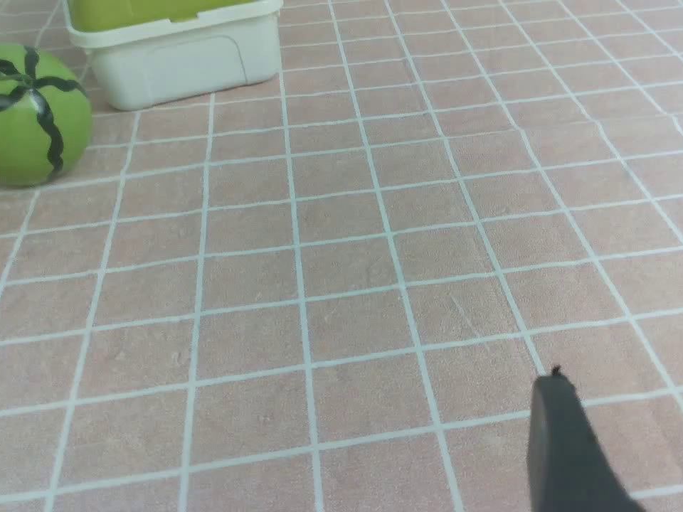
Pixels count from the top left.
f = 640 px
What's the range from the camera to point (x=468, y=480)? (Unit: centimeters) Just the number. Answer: 22.1
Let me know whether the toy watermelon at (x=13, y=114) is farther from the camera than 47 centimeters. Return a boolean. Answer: false
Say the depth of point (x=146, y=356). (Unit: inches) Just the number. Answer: 11.2
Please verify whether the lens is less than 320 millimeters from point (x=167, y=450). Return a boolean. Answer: true
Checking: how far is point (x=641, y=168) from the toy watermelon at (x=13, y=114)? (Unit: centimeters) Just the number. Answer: 33.1
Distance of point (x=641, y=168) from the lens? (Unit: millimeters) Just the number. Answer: 341
